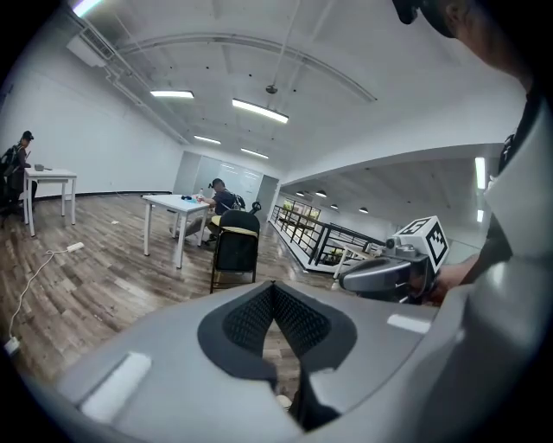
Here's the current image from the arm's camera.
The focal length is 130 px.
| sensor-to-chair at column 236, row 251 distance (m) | 1.29 |
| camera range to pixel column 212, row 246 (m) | 2.25 |
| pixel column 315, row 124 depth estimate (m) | 3.13 |
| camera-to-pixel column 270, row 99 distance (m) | 2.68 |
